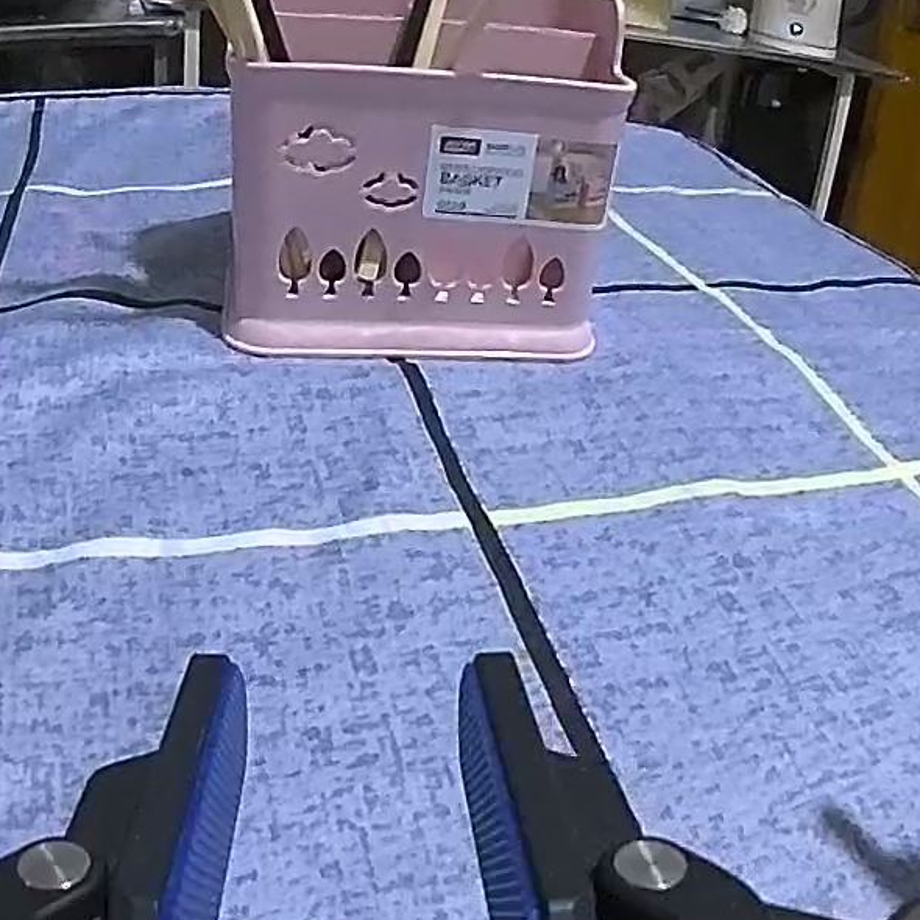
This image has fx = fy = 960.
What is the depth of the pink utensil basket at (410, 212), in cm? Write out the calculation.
True size ≈ 13.8 cm
Edges: (233, 156), (614, 168)
Size in pixels = √((614 - 233)² + (168 - 156)²) = 381 px
Depth = focal length × true size / size in pixels = 960 × 13.8 / 381 = 34.8 cm
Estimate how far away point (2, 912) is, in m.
0.07
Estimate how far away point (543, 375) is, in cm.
35.3
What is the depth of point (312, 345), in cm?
35.9
